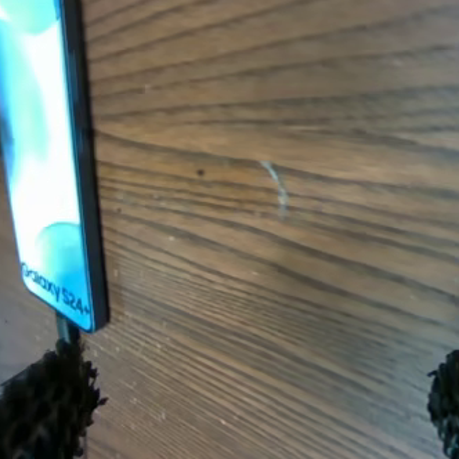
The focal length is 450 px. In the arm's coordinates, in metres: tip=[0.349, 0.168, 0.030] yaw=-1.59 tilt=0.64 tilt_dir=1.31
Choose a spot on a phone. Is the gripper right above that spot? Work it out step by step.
Phone: pixel (26, 3)
Spot straight below the gripper: (358, 299)
Error right in the picture ≈ -0.149 m
Error up in the picture ≈ 0.088 m
Picture right, in the arm's axes = (cos(yaw), sin(yaw)) = (cos(-1.59), sin(-1.59)) = (-0.019, -1.000)
Picture up, in the arm's axes = (-sin(yaw), cos(yaw)) = (1.000, -0.019)
Move = error right · picture right + error up · picture up = -0.149 · (-0.019, -1.000) + 0.088 · (1.000, -0.019) = (0.091, 0.147) m
New position = tip + move = (0.349, 0.168) + (0.091, 0.147) = (0.440, 0.315) m
Distance to move = √(0.091² + 0.147²) = 0.173 m
Lined up (within 0.02 m)? 0.173 ≥ 0.02, so no
